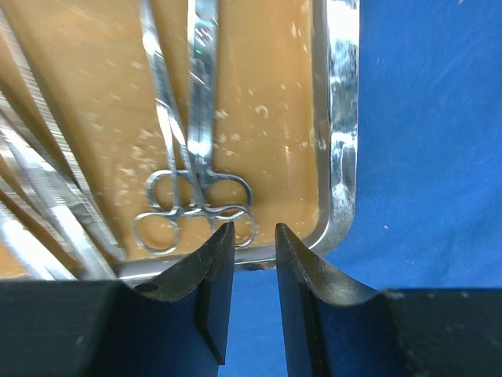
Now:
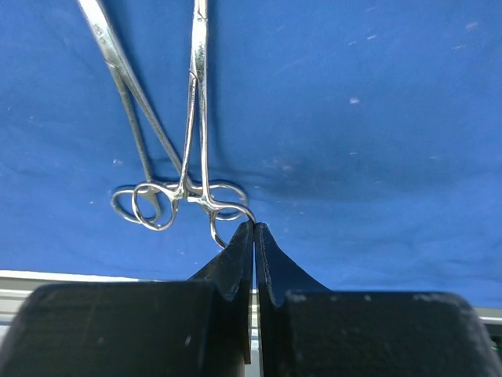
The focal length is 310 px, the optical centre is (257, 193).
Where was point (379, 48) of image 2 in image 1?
out of view
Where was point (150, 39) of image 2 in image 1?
out of view
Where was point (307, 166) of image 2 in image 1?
out of view
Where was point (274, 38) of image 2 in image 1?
out of view
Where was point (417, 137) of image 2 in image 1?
out of view
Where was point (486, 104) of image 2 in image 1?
out of view
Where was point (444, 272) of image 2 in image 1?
out of view
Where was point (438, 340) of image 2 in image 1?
on the gripper
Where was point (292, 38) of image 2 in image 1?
out of view
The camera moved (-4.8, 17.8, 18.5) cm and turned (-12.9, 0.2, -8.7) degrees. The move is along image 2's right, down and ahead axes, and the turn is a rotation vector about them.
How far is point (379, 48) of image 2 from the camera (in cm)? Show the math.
In image 1: out of view, so can't triangulate
Estimated depth ≈ 11.8 cm
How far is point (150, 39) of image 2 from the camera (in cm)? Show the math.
In image 1: out of view, so can't triangulate
Estimated depth ≈ 11.8 cm
